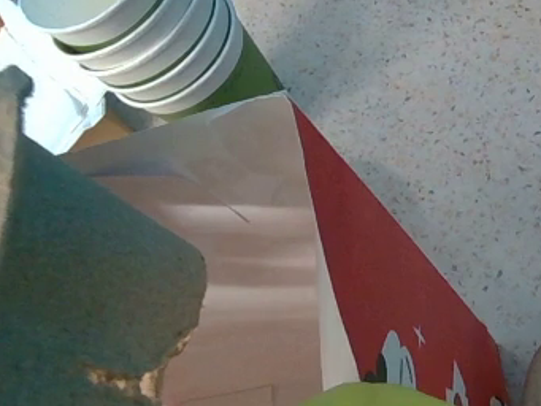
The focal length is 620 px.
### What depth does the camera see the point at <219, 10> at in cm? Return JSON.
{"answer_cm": 35.2}

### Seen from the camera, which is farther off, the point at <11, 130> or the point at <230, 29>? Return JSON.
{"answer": "point at <230, 29>"}

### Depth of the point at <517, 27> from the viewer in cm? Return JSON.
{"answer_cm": 39.5}

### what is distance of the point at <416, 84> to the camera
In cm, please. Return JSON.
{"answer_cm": 41.5}

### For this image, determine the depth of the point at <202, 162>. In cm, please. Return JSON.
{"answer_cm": 12.6}

